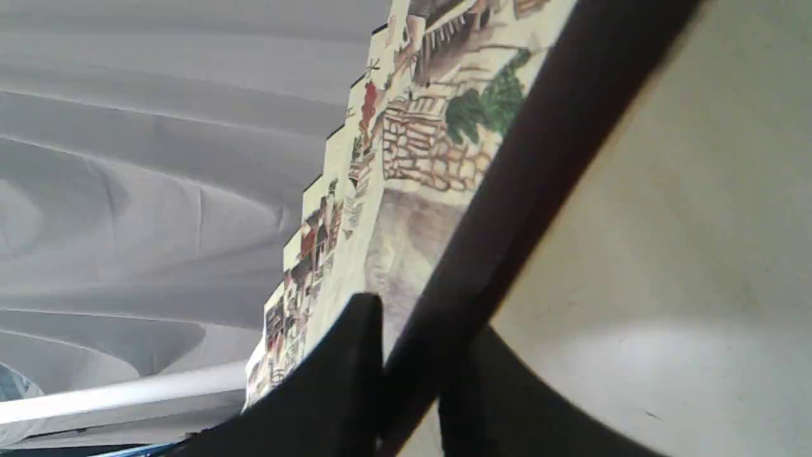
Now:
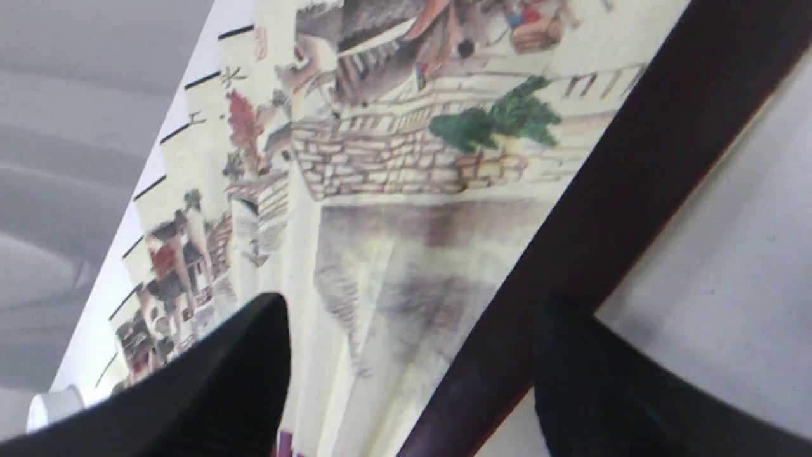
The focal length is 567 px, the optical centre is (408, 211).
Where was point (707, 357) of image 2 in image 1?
out of view
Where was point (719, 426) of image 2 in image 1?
on the gripper
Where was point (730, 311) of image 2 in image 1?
out of view
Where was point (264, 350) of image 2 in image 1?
on the gripper
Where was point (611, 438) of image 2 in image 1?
on the gripper
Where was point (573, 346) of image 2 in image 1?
on the gripper
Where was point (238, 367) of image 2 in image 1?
on the gripper
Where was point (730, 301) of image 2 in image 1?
out of view
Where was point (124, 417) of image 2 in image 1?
on the gripper
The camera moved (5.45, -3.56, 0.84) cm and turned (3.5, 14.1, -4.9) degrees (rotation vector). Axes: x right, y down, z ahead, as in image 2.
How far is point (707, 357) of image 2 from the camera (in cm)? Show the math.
Same point in image 1: out of view, so can't triangulate
Depth ≈ 12.3 cm
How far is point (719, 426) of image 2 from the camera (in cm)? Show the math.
Same point in image 1: it moves with the camera, so can't triangulate
Depth ≈ 6.9 cm
